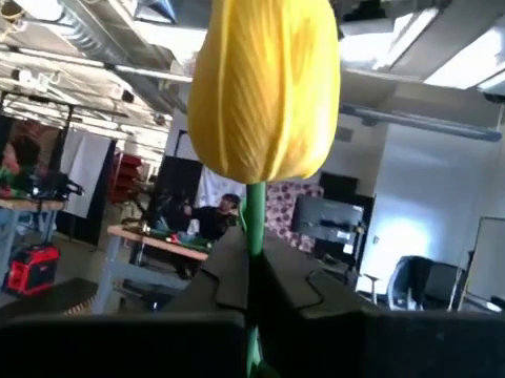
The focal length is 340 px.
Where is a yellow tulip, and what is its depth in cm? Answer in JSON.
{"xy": [264, 89], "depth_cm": 7.9}
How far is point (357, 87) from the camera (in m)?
3.773
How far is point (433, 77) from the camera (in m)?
3.131
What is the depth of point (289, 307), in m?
0.063
